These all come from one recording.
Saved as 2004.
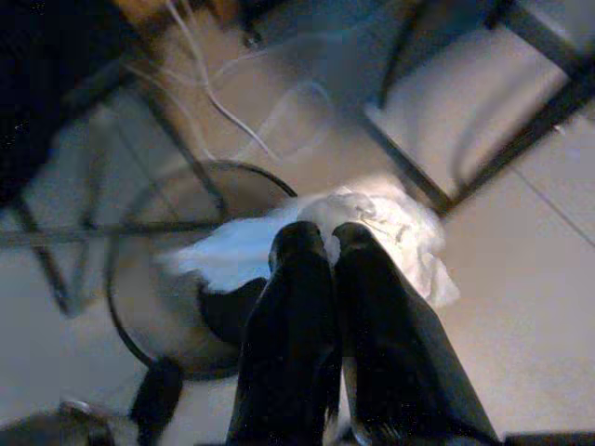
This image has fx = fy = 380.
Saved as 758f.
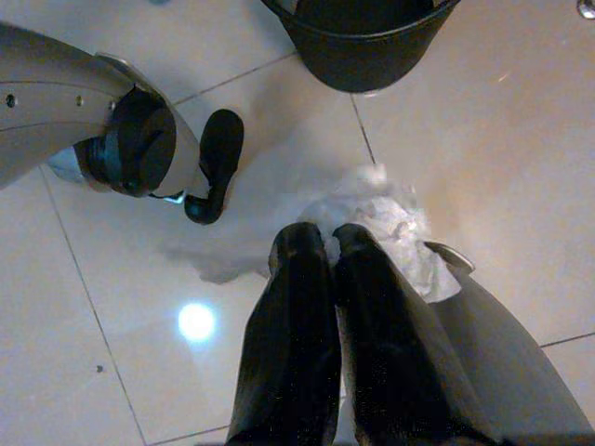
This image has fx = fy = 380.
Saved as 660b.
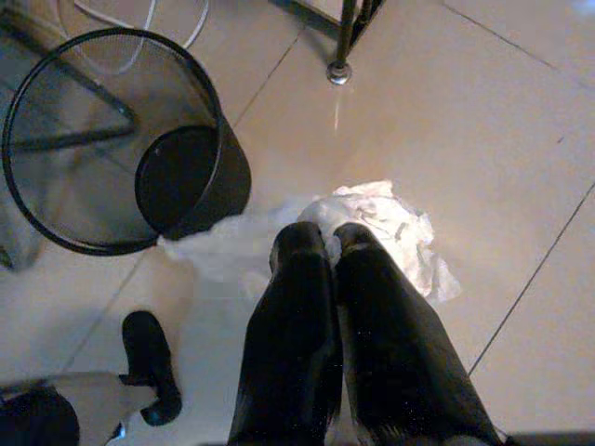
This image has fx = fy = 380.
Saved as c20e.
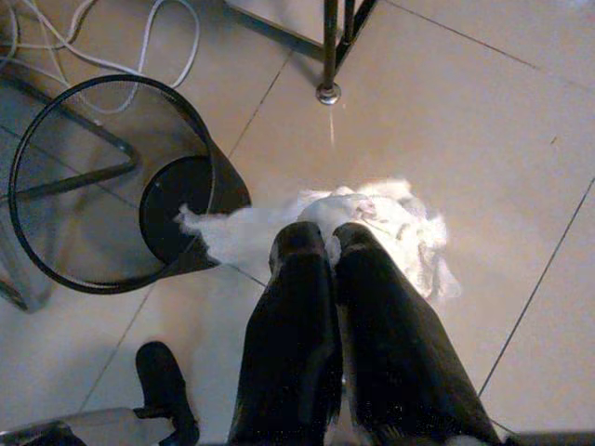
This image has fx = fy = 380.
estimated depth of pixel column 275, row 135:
70.4 centimeters.
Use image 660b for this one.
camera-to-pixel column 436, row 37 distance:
68.3 centimeters.
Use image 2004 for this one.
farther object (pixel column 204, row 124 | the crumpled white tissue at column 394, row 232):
Pixel column 204, row 124.
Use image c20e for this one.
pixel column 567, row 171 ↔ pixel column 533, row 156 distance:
6.1 centimeters.
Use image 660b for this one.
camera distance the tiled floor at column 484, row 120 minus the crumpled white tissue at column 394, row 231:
55.0 centimeters.
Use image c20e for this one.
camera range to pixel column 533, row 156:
65.7 centimeters.
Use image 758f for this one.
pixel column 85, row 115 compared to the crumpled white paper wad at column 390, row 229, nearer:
The crumpled white paper wad at column 390, row 229.
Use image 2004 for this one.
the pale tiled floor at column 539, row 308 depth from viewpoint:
66.8 centimeters.
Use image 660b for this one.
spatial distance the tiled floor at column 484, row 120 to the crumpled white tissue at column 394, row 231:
65.5 centimeters.
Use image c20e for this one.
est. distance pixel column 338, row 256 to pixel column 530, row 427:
71.4 centimeters.
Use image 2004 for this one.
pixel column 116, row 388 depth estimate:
62.0 centimeters.
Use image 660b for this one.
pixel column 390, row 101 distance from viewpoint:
67.4 centimeters.
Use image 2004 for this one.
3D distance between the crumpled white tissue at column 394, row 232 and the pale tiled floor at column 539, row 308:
70.4 centimeters.
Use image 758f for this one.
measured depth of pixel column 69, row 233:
70.1 centimeters.
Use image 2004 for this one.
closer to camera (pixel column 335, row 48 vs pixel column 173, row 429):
Pixel column 173, row 429.
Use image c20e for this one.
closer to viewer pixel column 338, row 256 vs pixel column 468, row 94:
Pixel column 338, row 256.
